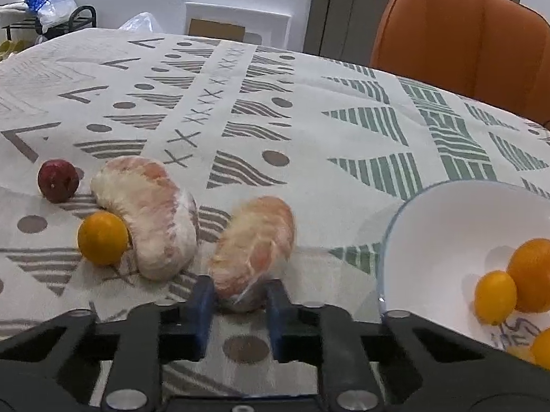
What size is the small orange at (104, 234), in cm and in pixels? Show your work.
True size ~ 2.5 cm
Edges: (88, 261), (117, 216)
Apparent size = sqrt((117 - 88)**2 + (261 - 216)**2) = 54 px
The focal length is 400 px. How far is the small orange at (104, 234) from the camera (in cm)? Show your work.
Depth = focal length * true size / apparent size = 400 * 2.5 / 54 = 18.5 cm
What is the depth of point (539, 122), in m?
0.616
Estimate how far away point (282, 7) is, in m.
1.521
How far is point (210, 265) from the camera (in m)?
0.153
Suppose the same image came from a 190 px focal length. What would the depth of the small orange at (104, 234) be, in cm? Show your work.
Depth = focal length * true size / apparent size = 190 * 2.5 / 54 = 8.8 cm
